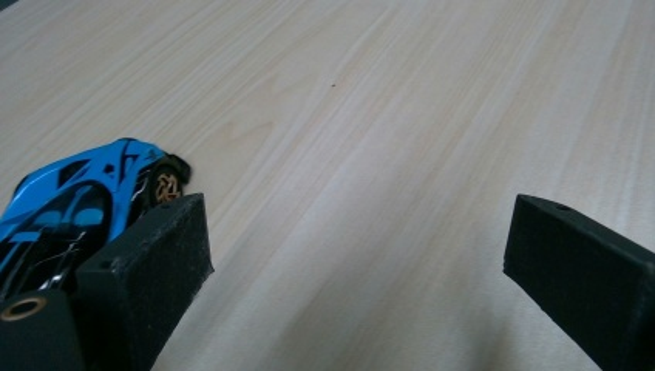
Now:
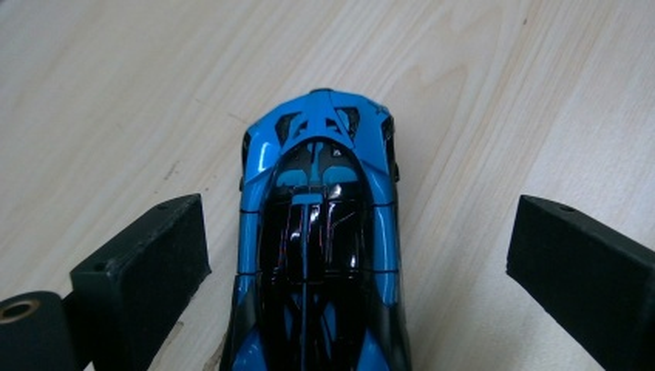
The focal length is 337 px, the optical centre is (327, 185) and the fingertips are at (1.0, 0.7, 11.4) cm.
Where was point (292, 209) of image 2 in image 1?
[8, 246]
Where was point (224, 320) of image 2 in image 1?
out of view
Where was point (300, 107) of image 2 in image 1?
[95, 154]
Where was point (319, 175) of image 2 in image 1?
[71, 216]
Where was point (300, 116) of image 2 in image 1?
[89, 162]
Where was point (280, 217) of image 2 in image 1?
out of view
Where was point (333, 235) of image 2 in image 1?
[29, 275]
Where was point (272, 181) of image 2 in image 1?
[28, 221]
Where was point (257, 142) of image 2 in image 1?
[33, 186]
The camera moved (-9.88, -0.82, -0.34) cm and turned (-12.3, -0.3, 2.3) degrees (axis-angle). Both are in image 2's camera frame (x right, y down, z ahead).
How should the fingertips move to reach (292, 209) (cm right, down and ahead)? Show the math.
Same point in image 1: (8, 246)
Lens distortion: small
Without the rotation = (8, 246) rotated by (12.3, 0.3, -2.3) degrees = (19, 185)
Disparity in x = 19 - 292 = -273 px
Pixels from centre = 19 - 327 = -308 px
Depth = (focal length * move right - pixels from centre * move ahead) / disparity = (337 * (-9.88) - (-308) * (-0.34)) / (-273) = (-3329.56 - 104.72) / (-273) = -3434.28 / (-273) = 12.6 cm
Right of the camera = (x - centre x) * depth / focal length = (292 - 327) * 12.6 / 337 = -1.3 cm
Down from the camera = (y - centre y) * depth / focal length = (209 - 185) * 12.6 / 337 = 0.9 cm
Offset = (right, down, depth) - fingertips = (-1.3, 0.9, 12.6) - (1.0, 0.7, 11.4) = (-2.3, 0.2, 1.2) cm
Between the fingers? maybe
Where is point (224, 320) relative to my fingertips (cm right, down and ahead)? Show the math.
Same point in image 1: out of view, so can't triangulate
Depth ≈ 15.1 cm
Right of the camera = (x - centre x) * depth / focal length = (224 - 327) * 15.1 / 337 = -4.6 cm
Down from the camera = (y - centre y) * depth / focal length = (320 - 185) * 15.1 / 337 = 6.0 cm
Offset = (right, down, depth) - fingertips = (-4.6, 6.0, 15.1) - (1.0, 0.7, 11.4) = (-5.6, 5.3, 3.7) cm
Between the fingers? no
